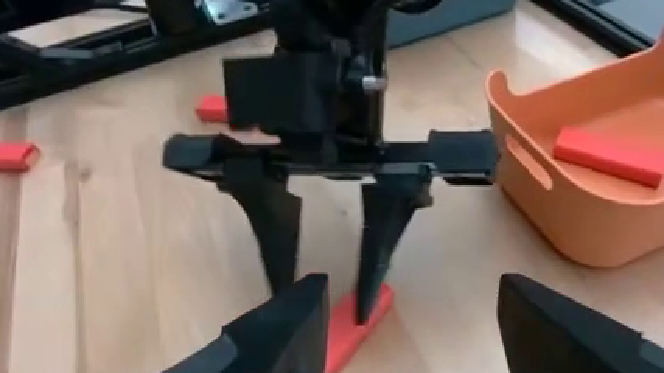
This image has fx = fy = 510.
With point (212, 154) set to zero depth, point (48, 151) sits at 19.9 centimeters.
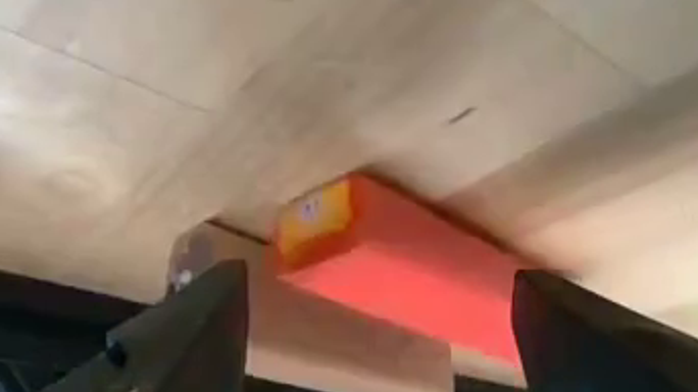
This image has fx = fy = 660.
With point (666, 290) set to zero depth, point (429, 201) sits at -4.4 centimeters.
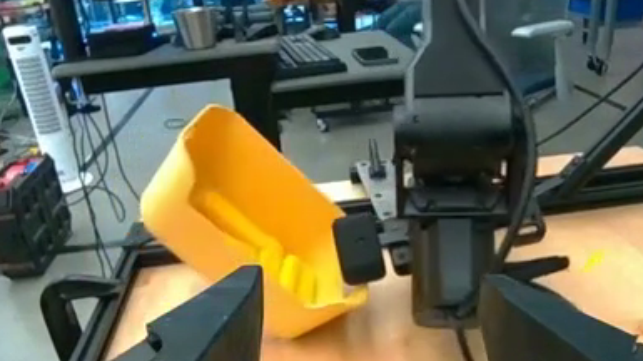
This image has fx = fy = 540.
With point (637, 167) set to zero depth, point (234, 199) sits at -15.8 centimeters.
